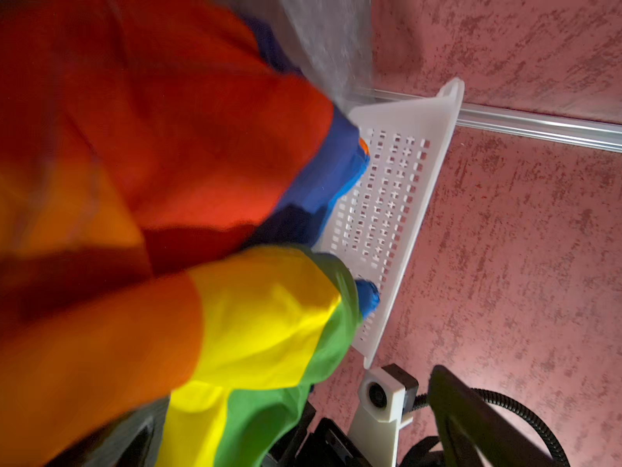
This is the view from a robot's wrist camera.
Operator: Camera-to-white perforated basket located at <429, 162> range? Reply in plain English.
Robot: Its depth is about 24.8 centimetres.
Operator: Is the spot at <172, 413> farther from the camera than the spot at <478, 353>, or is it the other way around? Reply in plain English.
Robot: The spot at <478, 353> is further.
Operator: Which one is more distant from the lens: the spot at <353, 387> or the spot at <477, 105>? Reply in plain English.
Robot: My answer is the spot at <353, 387>.
